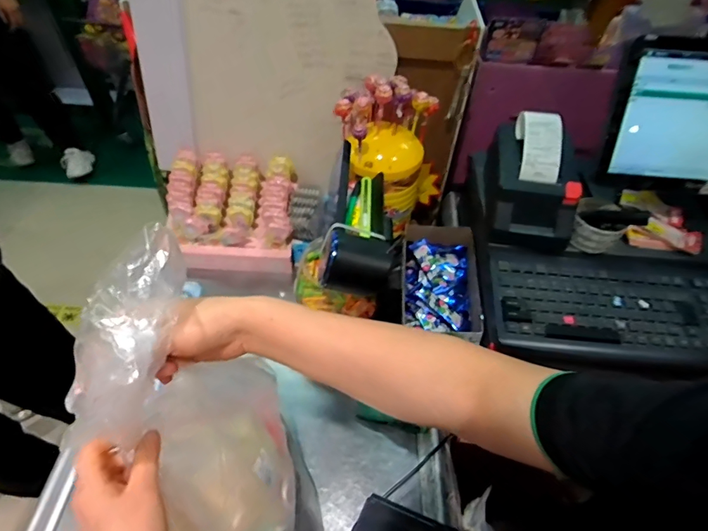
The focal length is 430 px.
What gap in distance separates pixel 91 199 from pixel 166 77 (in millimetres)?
1774

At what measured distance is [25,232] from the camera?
2.113m

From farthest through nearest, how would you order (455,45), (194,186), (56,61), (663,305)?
1. (56,61)
2. (194,186)
3. (455,45)
4. (663,305)

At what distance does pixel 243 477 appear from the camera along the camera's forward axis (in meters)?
0.402

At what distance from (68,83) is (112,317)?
2697mm

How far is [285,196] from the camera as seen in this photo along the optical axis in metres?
0.782

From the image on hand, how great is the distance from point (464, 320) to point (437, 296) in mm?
62

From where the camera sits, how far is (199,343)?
1.120ft

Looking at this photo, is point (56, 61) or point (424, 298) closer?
point (424, 298)

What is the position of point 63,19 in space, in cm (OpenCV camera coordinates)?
(-140.6, -118.9, 208.3)

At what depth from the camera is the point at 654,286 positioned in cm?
64.4

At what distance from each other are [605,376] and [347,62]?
0.612 meters

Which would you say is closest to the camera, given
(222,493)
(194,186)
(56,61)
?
(222,493)

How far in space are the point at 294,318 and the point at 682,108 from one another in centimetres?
62.5

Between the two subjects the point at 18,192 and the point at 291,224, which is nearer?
the point at 291,224

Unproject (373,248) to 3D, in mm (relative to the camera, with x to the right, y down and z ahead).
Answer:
(24, -21, 524)

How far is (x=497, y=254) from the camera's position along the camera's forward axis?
26.31 inches

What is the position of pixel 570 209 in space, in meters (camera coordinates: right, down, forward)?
(0.323, -0.084, 0.639)

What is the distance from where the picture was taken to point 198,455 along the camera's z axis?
38.2 centimetres

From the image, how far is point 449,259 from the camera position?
810 mm

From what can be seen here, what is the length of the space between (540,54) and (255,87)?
2.007 ft

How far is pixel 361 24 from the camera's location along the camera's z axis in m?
0.668

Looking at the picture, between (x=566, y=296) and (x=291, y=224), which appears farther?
(x=291, y=224)
